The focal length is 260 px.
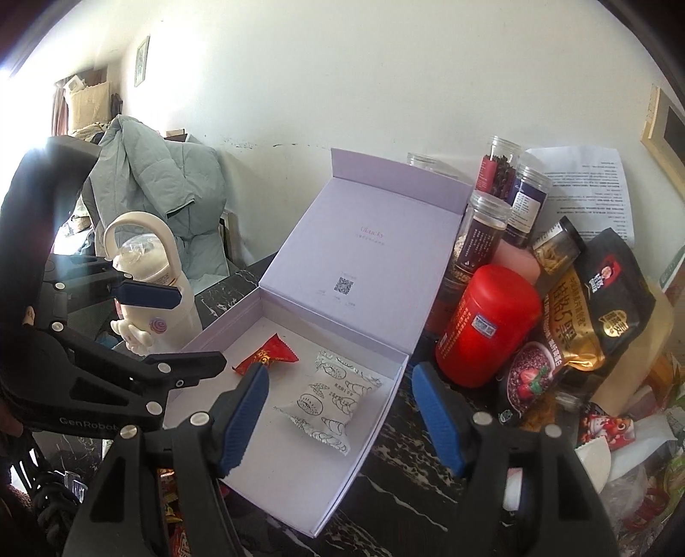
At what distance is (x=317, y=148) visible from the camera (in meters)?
0.56

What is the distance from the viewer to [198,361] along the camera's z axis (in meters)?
0.13

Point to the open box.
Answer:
[385, 403]

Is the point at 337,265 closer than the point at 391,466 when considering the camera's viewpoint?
No

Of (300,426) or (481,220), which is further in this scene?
(481,220)

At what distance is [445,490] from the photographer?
0.22 m

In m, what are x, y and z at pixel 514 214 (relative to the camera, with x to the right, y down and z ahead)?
(0.249, -0.118, 0.303)

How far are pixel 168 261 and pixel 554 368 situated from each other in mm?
430

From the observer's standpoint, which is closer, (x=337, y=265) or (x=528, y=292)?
(x=528, y=292)

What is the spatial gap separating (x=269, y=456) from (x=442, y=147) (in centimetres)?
53.9

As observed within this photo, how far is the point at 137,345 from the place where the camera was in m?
0.23

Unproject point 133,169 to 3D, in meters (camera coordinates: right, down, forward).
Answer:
(-0.629, -0.388, 0.542)

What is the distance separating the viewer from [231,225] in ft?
3.04

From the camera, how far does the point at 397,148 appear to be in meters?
0.45

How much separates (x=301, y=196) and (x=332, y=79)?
32.1 cm

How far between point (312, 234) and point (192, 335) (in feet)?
0.71

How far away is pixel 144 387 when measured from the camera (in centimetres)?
8.9

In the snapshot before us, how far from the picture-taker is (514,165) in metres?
0.30
